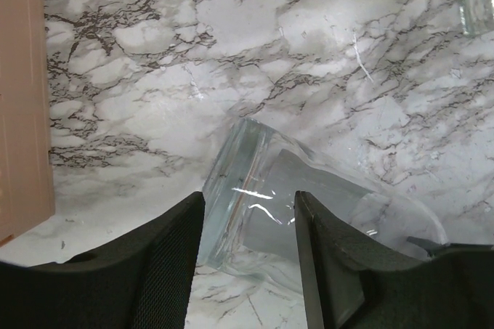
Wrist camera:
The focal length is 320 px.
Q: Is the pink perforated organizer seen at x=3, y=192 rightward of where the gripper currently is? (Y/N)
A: N
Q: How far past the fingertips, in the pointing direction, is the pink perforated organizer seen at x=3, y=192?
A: around 0.7in
